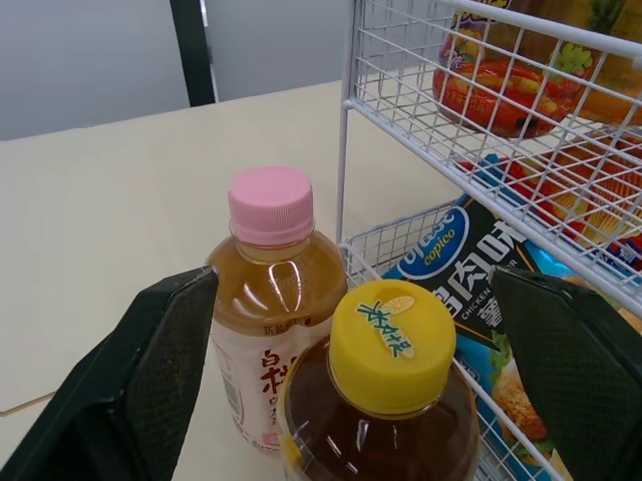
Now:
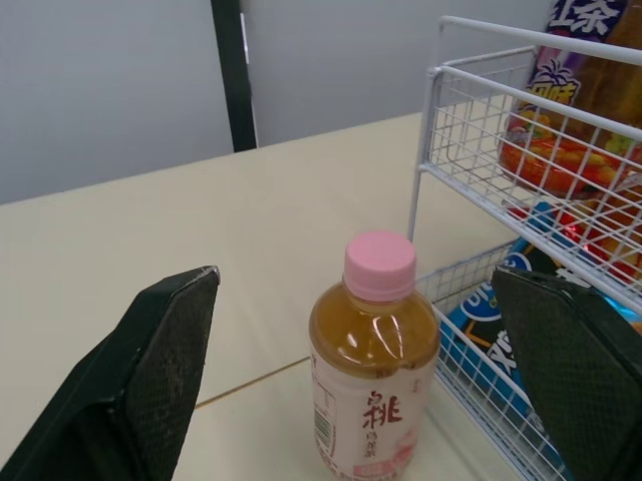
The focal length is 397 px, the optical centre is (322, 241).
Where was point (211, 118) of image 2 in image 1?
[161, 70]
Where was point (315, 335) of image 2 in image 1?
hidden
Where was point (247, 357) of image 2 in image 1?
hidden
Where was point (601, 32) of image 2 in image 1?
out of view
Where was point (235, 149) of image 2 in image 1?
[191, 104]
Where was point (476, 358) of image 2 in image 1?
hidden
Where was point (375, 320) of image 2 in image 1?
[271, 268]
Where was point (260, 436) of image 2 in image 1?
hidden
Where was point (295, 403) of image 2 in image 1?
[217, 367]
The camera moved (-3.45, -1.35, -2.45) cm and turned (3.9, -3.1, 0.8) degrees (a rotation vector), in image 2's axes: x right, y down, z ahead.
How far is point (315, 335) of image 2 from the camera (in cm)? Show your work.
Match in image 1: hidden, so can't triangulate
Estimated depth ≈ 18.4 cm
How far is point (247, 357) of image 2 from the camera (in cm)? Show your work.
Match in image 1: hidden, so can't triangulate
Estimated depth ≈ 31.1 cm
